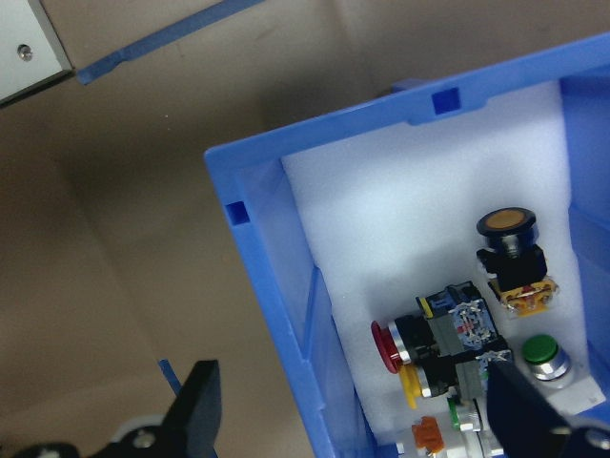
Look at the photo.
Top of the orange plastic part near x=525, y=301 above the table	5.8cm
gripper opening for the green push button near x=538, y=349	2.4cm
